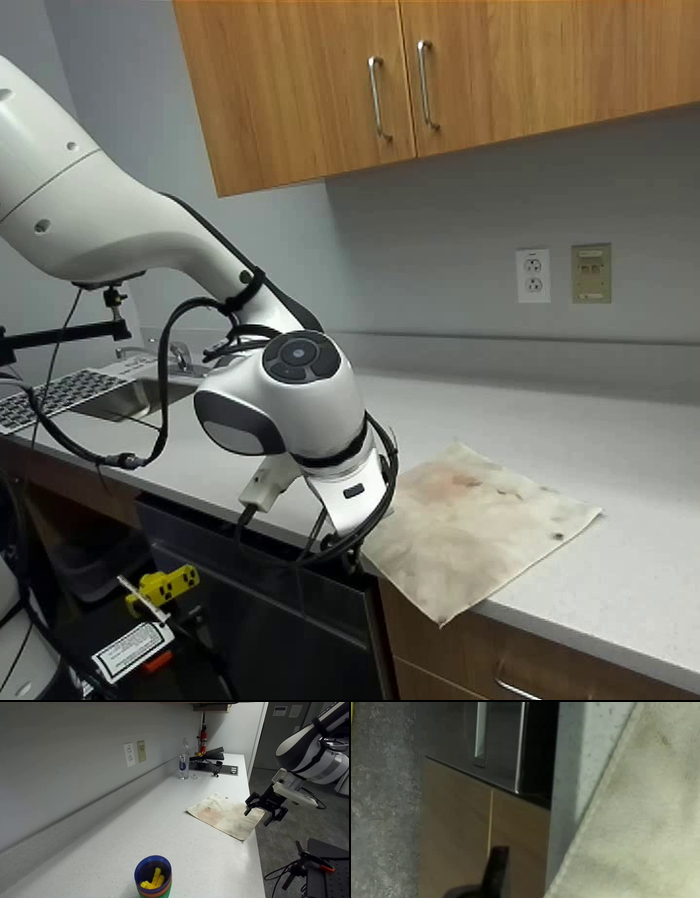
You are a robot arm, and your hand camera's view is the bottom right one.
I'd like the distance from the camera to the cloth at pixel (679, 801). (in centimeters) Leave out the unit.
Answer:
19.8
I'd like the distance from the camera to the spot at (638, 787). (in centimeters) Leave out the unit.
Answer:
18.9
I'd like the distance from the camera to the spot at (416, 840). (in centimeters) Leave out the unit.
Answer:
106.2
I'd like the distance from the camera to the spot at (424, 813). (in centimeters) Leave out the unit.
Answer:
89.0
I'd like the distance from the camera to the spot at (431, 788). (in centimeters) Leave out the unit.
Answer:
78.7
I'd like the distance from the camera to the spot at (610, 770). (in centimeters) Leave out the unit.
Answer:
18.3
